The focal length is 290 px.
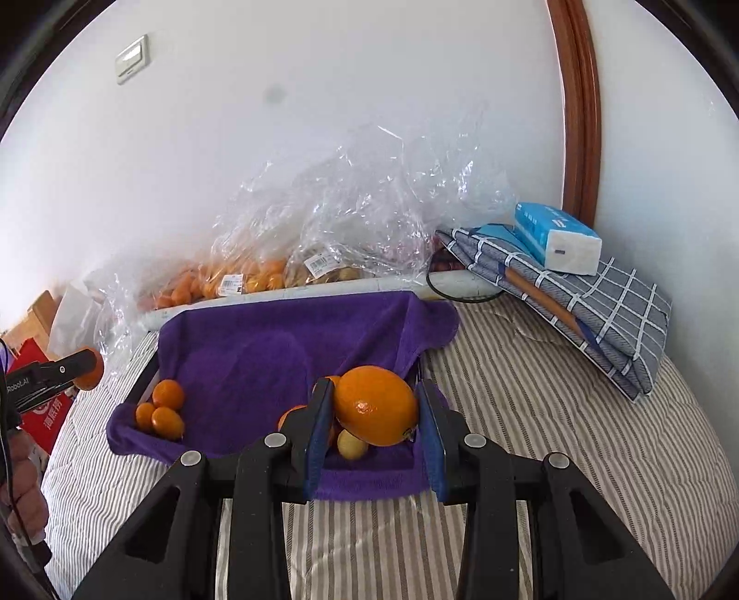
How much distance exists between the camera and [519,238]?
1.318 feet

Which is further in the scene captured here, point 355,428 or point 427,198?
point 427,198

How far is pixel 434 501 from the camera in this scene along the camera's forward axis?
0.547ft

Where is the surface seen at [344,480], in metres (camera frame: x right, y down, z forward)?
(-0.019, 0.107, 0.158)

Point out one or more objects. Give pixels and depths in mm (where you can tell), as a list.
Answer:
- smooth orange (377,405): 103 mm
- yellow-green fruit (352,444)
- tissue pack (557,238): 287 mm
- folded plaid cloth (591,314): 211 mm

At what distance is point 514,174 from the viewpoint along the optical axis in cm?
42.4

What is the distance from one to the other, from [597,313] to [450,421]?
0.224m

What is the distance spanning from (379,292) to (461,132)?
0.310 metres

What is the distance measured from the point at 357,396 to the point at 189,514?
74 millimetres

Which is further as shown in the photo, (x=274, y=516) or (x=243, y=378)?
(x=243, y=378)

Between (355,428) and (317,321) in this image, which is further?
(317,321)

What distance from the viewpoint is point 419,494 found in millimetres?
173

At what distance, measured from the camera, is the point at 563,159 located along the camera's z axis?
40.1 cm

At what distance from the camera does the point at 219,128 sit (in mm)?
344

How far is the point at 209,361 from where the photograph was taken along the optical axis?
30.7cm

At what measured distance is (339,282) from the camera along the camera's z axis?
363 millimetres

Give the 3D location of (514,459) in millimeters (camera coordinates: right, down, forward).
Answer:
(43, 45, 72)

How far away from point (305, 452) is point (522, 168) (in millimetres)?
542
